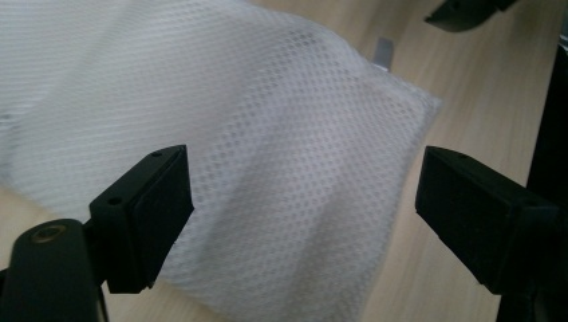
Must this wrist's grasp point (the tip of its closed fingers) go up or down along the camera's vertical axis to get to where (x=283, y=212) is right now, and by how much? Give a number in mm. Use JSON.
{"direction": "down", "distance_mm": 24}

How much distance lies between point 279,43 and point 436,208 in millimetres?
132

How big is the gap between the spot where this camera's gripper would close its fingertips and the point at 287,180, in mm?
44

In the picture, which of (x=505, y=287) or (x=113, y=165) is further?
(x=113, y=165)

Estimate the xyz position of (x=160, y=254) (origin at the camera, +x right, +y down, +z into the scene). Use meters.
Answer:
(-0.034, 0.025, 0.079)

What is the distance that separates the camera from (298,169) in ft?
0.512

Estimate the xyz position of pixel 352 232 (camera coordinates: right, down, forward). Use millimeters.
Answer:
(35, 36, 148)

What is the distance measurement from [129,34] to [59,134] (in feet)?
0.230

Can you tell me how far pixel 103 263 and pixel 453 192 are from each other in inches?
3.72

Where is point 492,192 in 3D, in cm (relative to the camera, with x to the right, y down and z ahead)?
(5.1, 0.8, 7.1)

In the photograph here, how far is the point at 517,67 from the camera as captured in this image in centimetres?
18.5

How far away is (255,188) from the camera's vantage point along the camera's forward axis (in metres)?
0.152

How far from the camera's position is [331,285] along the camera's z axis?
0.141 metres

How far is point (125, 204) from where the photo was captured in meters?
0.065

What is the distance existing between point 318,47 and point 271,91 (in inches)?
1.65

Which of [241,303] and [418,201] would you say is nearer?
[418,201]

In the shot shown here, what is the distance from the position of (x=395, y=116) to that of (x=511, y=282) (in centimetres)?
11.3

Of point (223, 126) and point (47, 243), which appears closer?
point (47, 243)

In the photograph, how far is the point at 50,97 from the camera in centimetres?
16.0

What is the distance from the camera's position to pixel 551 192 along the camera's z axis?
0.538 feet

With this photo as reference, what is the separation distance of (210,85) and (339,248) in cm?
11.4

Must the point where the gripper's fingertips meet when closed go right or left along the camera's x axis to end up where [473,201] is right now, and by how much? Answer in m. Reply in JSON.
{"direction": "right", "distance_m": 0.040}

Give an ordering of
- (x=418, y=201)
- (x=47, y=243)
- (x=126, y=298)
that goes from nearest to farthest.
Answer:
(x=47, y=243) → (x=418, y=201) → (x=126, y=298)

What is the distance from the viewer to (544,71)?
0.186m

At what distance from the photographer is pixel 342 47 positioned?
17.7 centimetres

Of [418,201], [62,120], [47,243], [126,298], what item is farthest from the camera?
[62,120]

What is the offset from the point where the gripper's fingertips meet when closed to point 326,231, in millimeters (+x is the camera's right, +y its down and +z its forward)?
(11, 34, 36)
